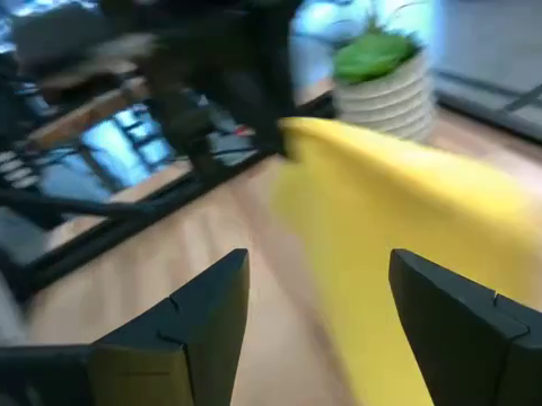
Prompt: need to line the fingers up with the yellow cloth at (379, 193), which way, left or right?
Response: right

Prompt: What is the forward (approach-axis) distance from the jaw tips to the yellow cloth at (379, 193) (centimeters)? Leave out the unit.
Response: 6.3

